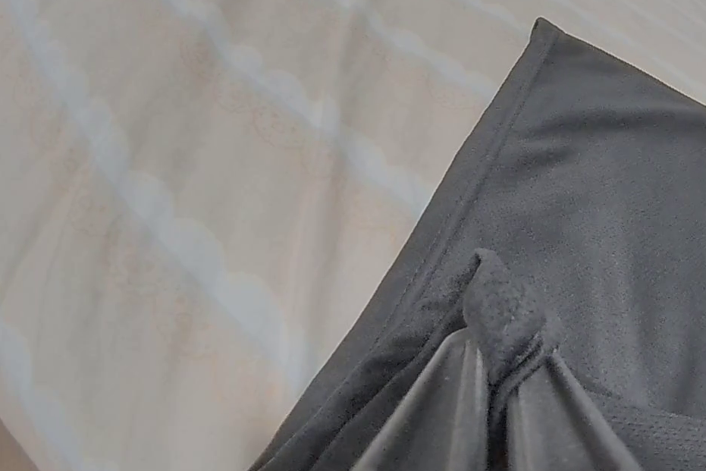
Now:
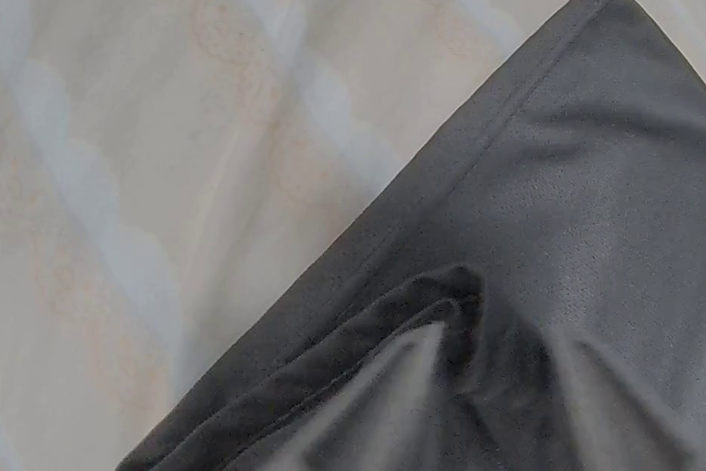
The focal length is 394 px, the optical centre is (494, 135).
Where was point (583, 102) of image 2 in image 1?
[559, 116]
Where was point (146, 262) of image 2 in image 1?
[255, 295]
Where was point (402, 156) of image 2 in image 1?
[433, 184]
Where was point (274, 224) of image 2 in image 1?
[351, 248]
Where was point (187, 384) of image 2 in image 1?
[303, 386]
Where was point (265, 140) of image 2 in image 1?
[329, 193]
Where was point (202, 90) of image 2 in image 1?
[275, 169]
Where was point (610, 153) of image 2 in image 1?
[594, 147]
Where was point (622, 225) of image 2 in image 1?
[626, 197]
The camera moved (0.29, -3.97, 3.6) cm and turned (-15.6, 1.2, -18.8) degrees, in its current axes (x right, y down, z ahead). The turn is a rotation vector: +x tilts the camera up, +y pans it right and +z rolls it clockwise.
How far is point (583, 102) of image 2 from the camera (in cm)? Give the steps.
In image 1: (559, 116)
Lens distortion: small
With the camera's turn undone = (559, 116) rotated by (15.6, -1.2, 18.8) degrees = (574, 29)
Disparity in y = 29 - 102 = -73 px
Pixels from centre = 29 - 135 = -106 px
Depth = (focal length × move down - pixels from centre × move ahead) / disparity = (394 × (-3.97) - (-106) × 3.6) / (-73) = (-1564.18 - (-381.6)) / (-73) = -1182.58 / (-73) = 16.2 cm
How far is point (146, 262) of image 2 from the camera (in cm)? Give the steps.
In image 1: (255, 295)
Lens distortion: too large to triangulate
Depth ≈ 7.9 cm
